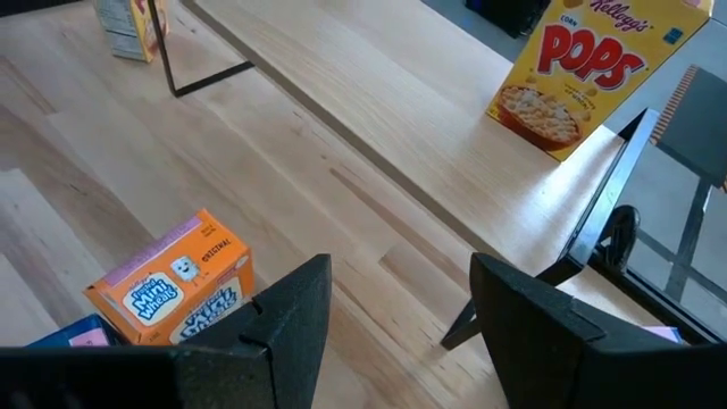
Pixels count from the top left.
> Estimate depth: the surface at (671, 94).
260.9 cm
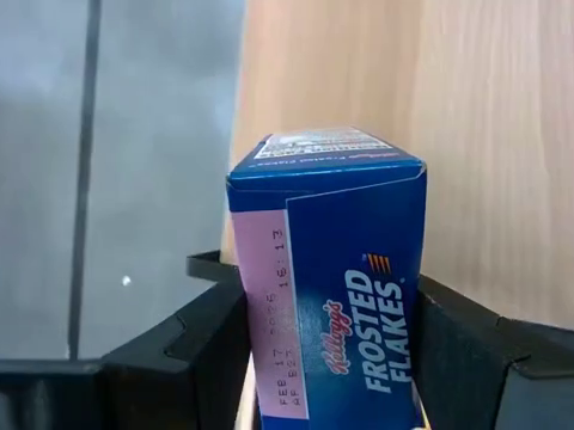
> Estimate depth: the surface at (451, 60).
19.2 cm
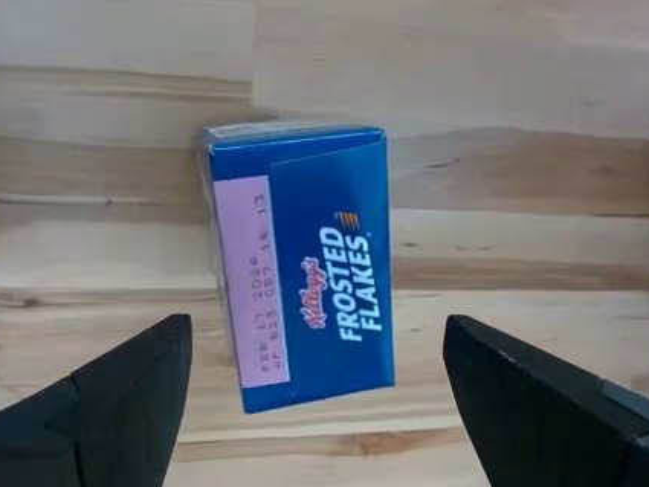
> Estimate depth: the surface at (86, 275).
22.7 cm
